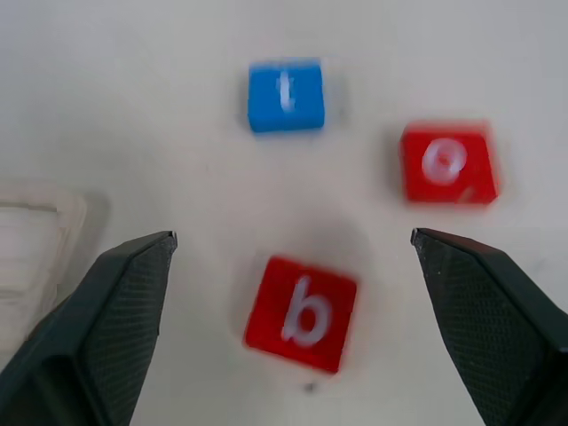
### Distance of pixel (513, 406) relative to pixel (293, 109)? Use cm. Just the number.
12.9

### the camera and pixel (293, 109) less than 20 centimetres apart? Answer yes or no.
Yes.

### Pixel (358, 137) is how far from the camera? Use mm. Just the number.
158

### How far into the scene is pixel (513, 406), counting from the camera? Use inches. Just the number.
2.5

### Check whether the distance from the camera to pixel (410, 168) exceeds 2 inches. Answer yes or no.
Yes.

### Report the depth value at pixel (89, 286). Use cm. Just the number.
6.7

